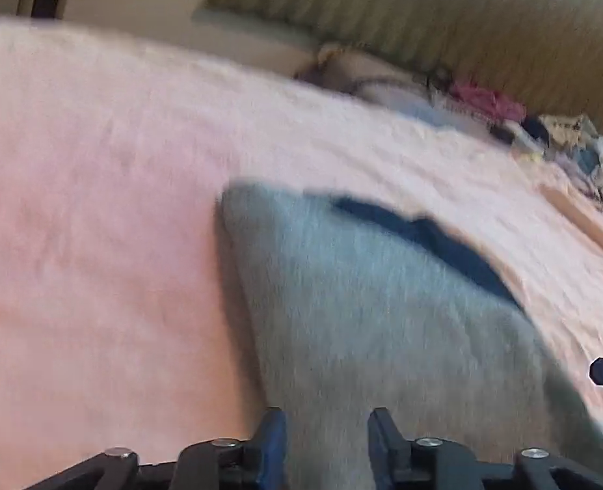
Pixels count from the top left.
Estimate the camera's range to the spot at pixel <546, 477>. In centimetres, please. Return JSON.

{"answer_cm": 7.5}

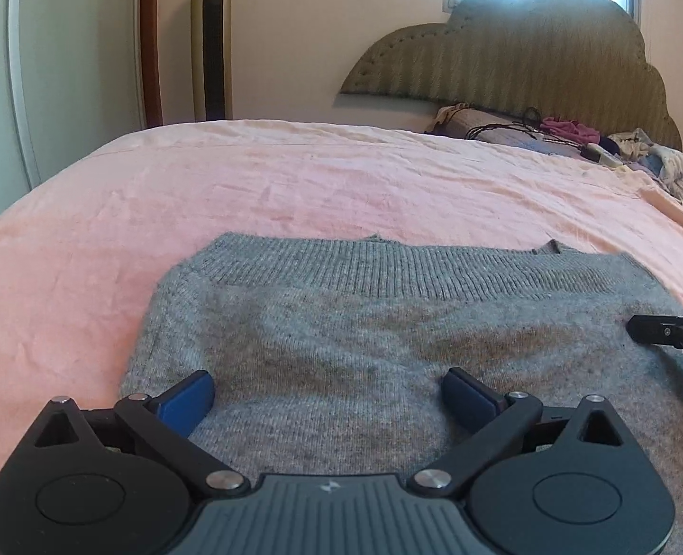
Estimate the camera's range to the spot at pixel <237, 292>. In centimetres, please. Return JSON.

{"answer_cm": 15.5}

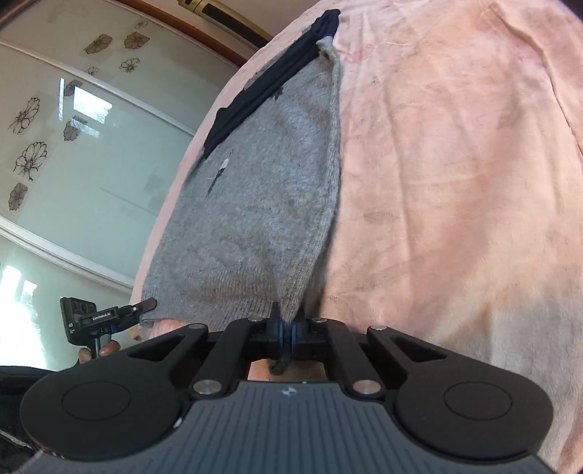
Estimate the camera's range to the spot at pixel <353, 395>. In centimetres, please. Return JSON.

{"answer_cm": 5.4}

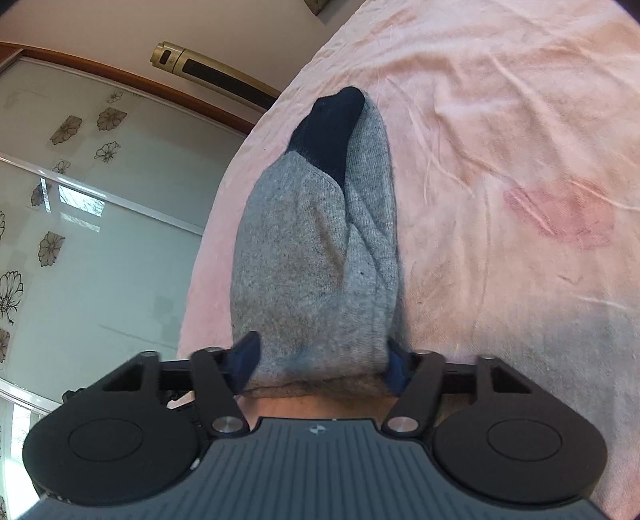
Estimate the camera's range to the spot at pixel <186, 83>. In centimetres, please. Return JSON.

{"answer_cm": 123.1}

